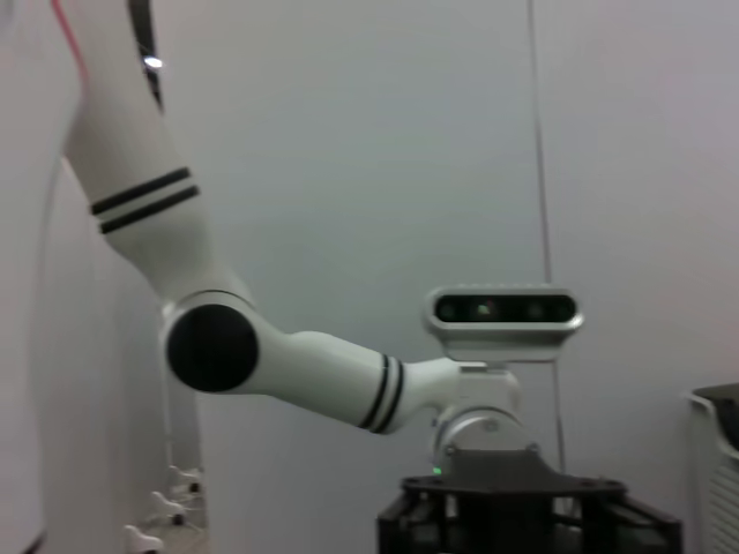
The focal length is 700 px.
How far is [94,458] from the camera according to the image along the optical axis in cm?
105.0

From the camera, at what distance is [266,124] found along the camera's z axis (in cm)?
71.2

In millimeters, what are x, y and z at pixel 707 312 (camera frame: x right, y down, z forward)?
(337, 34, 720)

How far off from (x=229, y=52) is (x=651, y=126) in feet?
1.42

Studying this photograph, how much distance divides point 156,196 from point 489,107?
1.326ft

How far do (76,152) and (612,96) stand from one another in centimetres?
52.5

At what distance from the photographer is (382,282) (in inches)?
28.23

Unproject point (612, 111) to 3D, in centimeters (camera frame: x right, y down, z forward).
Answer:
(23.9, -17.0, 71.4)

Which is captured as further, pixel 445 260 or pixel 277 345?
pixel 445 260

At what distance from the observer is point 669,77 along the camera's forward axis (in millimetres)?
714

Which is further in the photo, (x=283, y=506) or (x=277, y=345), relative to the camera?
(x=283, y=506)

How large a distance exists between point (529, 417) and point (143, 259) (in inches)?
17.64

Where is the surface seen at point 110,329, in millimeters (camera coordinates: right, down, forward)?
(-416, 79, 1097)

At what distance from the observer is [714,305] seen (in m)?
0.72

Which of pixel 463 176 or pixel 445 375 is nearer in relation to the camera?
pixel 445 375

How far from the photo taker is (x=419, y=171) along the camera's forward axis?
71.5 centimetres

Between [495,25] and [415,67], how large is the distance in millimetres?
91

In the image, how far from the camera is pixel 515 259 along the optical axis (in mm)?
717

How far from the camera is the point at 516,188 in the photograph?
71.6cm

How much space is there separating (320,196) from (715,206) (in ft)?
1.32

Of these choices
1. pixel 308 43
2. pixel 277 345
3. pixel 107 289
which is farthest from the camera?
pixel 107 289

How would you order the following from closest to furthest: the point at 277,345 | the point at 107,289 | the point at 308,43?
the point at 277,345, the point at 308,43, the point at 107,289

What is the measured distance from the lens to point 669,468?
0.72 meters
